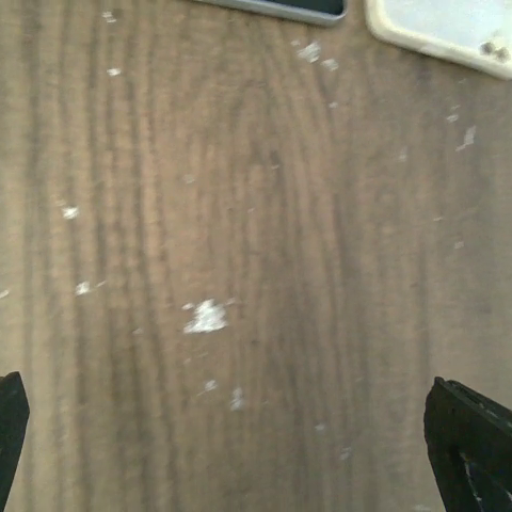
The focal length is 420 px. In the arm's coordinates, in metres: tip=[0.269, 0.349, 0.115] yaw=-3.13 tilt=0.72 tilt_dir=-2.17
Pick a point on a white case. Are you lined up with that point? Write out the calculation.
White case: at (480, 34)
Going straight down, the gripper lands at: (128, 360)
Offset right in the picture ≈ 0.245 m
Offset up in the picture ≈ 0.224 m
Picture right, in the arm's axes = (cos(yaw), sin(yaw)) = (cos(-3.13), sin(-3.13)) = (-1.000, -0.012)
Picture up, in the arm's axes = (-sin(yaw), cos(yaw)) = (0.012, -1.000)
Move = offset right · picture right + offset up · picture up = 0.245 · (-1.000, -0.012) + 0.224 · (0.012, -1.000) = (-0.242, -0.227) m
Goal = tip + move = (0.269, 0.349) + (-0.242, -0.227) = (0.027, 0.122) m
Length of the move = √((-0.242)² + (-0.227)²) = 0.332 m
Lined up (within 0.02 m)? 0.332 ≥ 0.02, so no
